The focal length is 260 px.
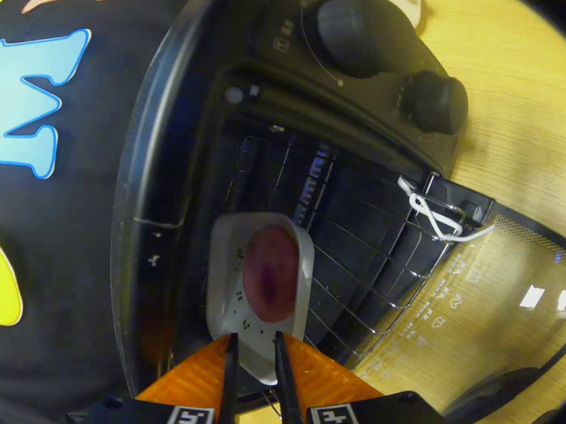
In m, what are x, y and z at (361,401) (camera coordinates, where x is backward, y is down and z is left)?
(-0.061, 0.071, -0.029)

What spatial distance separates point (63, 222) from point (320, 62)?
0.525 m

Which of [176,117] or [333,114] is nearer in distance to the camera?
[176,117]

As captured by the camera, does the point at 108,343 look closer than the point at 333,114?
No

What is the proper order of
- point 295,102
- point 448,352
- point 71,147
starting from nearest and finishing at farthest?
point 295,102
point 448,352
point 71,147

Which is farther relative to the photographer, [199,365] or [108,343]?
[108,343]

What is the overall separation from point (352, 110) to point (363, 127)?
12 millimetres

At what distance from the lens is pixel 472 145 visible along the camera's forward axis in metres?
0.152

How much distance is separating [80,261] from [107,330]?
0.201 m

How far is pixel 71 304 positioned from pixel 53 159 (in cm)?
34.4

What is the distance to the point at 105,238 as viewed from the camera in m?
0.422

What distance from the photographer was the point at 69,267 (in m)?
0.378

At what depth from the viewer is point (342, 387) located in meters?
0.079

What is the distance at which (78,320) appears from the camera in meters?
0.388

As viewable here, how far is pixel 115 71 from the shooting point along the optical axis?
0.363 m

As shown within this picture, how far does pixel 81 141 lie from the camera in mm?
364

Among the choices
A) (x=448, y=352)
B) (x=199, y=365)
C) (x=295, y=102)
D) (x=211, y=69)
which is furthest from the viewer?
(x=448, y=352)

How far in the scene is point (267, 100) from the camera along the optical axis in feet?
0.227

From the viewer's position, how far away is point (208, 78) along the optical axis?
54 mm

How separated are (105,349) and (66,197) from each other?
41.5 centimetres

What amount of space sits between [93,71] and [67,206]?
1.049 feet

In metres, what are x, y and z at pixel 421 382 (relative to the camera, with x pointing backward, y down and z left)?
(-0.133, 0.143, -0.110)

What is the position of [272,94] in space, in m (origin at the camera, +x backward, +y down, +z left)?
(-0.069, -0.039, 0.002)
